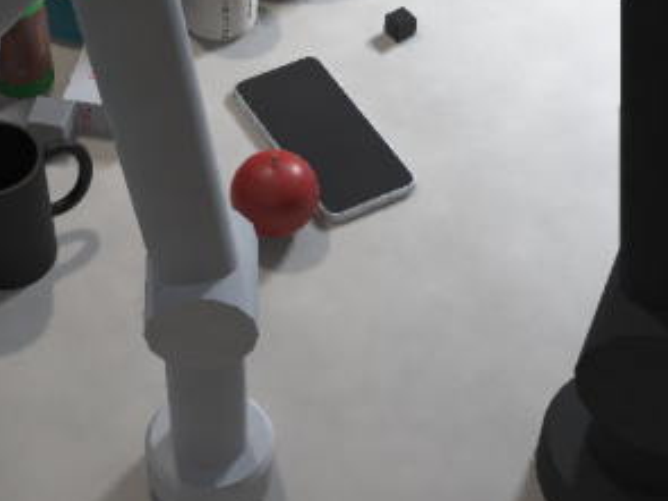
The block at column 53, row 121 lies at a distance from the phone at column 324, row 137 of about 20.0 centimeters.
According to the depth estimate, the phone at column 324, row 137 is 119.3 centimeters from the camera.
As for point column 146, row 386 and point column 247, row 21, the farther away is point column 247, row 21.
